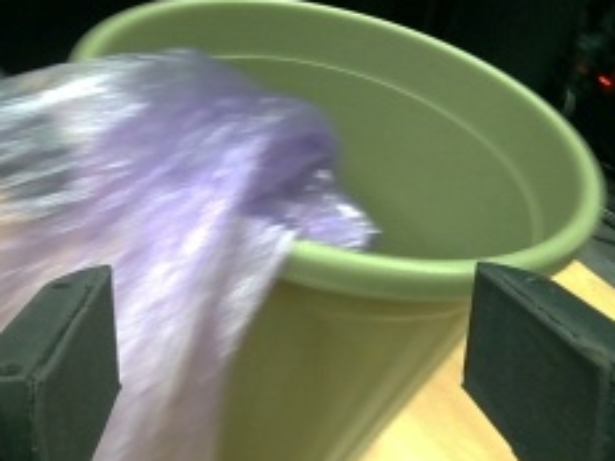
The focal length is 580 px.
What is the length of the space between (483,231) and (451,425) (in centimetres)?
14.5

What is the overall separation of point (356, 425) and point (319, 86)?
19.5 cm

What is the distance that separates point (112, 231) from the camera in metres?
0.150

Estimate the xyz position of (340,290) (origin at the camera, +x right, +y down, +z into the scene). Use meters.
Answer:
(0.009, 0.017, 0.168)

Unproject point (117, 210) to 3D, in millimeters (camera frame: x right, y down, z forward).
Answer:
(-52, -5, 153)

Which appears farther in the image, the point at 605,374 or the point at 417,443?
the point at 417,443

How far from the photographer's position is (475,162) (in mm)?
318

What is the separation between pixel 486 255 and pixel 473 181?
4.3cm

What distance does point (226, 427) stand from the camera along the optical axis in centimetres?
25.2

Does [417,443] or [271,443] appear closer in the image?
[271,443]

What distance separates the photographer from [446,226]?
332mm

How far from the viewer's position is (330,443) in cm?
26.4

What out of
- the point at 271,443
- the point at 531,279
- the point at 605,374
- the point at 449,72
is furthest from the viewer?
the point at 449,72

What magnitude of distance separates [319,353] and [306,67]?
19.4 centimetres

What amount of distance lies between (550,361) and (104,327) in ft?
0.210

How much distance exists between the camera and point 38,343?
0.225 feet

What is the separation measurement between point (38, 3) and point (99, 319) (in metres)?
1.510

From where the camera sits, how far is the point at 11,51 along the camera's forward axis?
1.345 metres

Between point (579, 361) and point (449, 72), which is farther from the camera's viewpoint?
point (449, 72)

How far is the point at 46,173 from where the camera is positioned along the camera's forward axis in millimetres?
149

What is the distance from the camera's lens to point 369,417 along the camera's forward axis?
0.846ft

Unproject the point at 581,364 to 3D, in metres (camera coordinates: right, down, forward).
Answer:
(0.034, 0.017, 0.075)

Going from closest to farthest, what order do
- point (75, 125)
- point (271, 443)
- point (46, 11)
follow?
point (75, 125), point (271, 443), point (46, 11)
